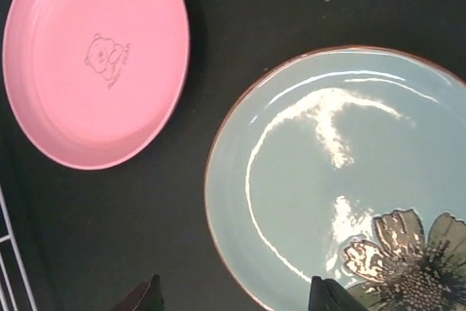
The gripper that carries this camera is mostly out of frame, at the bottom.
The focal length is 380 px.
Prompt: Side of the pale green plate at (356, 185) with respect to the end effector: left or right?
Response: I'm going with right.

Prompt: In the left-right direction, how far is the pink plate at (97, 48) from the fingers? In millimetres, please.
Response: 124 mm to the left or so.

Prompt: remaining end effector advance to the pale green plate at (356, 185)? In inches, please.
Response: Looks like 6.3 in.

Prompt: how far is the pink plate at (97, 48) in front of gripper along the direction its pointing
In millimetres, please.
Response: Still 282 mm.

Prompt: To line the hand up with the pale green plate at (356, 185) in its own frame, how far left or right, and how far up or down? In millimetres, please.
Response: Move 85 mm to the right and 55 mm down.

